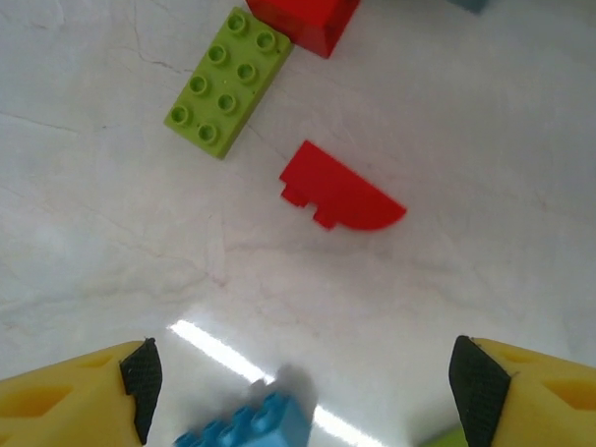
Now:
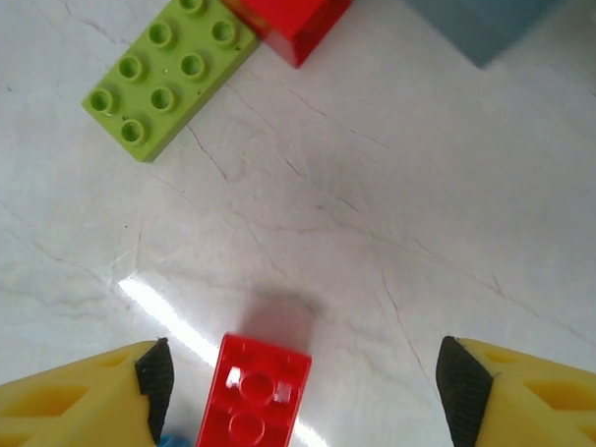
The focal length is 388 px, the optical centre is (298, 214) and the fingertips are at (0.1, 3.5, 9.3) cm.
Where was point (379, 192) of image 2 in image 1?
[416, 142]
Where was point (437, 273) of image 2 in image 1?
[483, 202]
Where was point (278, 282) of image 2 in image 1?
[346, 237]
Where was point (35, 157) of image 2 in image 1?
[131, 175]
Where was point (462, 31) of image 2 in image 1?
out of view
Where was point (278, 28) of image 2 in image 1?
[310, 24]
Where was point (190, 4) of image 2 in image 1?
[236, 27]
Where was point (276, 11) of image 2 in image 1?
[306, 11]
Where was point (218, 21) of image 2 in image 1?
[260, 33]
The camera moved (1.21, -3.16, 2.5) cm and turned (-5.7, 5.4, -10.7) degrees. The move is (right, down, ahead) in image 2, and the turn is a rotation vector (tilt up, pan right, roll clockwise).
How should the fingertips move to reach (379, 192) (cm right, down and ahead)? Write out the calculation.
In image 1: (416, 142)
Lens distortion: small
Without the rotation = (416, 142) rotated by (5.7, -5.4, 10.7) degrees = (394, 124)
Parallax in y = 124 − 192 = -68 px
Pixels from centre = 124 − 214 = -90 px
Depth = (focal length × move down − pixels from centre × move ahead) / parallax = (388 × (-3.16) − (-90) × 2.5) / (-68) = (-1226.08 − (-225)) / (-68) = -1001.08 / (-68) = 14.7 cm
Right of the camera = (x − centre x) × depth / focal length = (379 − 298) × 14.7 / 388 = 3.1 cm
Down from the camera = (y − centre y) × depth / focal length = (192 − 214) × 14.7 / 388 = -0.8 cm
From the fingertips = (right, down, depth) − fingertips = (3.1, -0.8, 14.7) − (0.1, 3.5, 9.3) = (3.0, -4.3, 5.4) cm
Would the fingertips close on that exact spot? no
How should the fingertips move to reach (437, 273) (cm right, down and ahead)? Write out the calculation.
In image 1: (483, 202)
Lens distortion: small
Without the rotation = (483, 202) rotated by (5.7, -5.4, 10.7) degrees = (443, 195)
Parallax in y = 195 − 273 = -78 px
Pixels from centre = 195 − 214 = -19 px
Depth = (focal length × move down − pixels from centre × move ahead) / parallax = (388 × (-3.16) − (-19) × 2.5) / (-78) = (-1226.08 − (-47.5)) / (-78) = -1178.58 / (-78) = 15.1 cm
Right of the camera = (x − centre x) × depth / focal length = (437 − 298) × 15.1 / 388 = 5.4 cm
Down from the camera = (y − centre y) × depth / focal length = (273 − 214) × 15.1 / 388 = 2.3 cm
From the fingertips = (right, down, depth) − fingertips = (5.4, 2.3, 15.1) − (0.1, 3.5, 9.3) = (5.3, -1.2, 5.8) cm
Would the fingertips close on that exact spot? no
